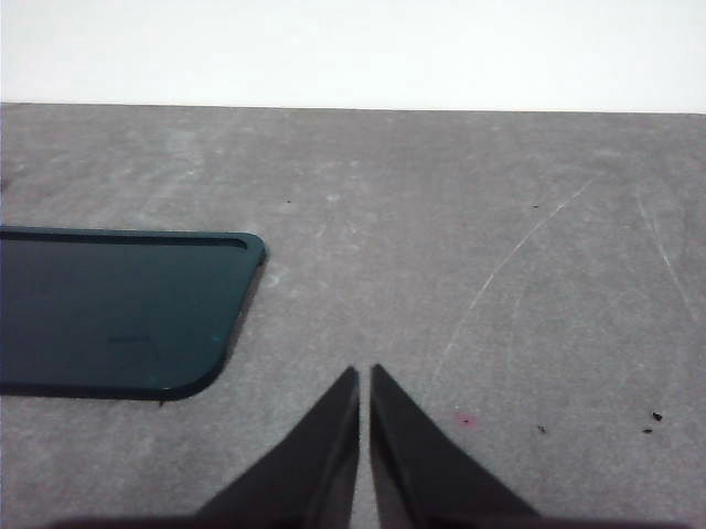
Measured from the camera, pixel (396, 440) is 8.6cm away.
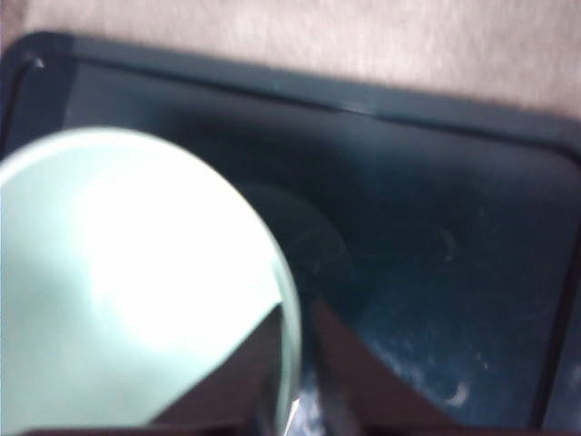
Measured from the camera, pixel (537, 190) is 13.9cm away.
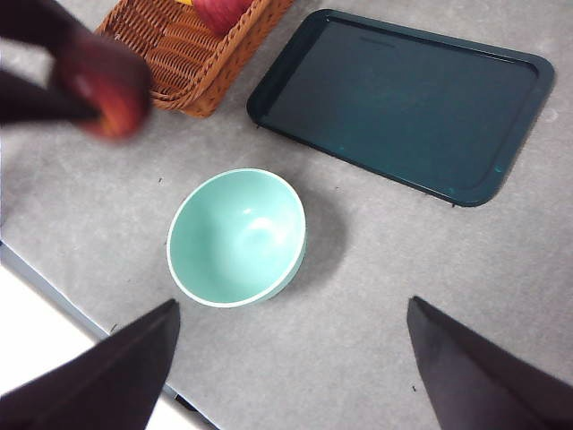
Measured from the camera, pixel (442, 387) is 10.0cm away.
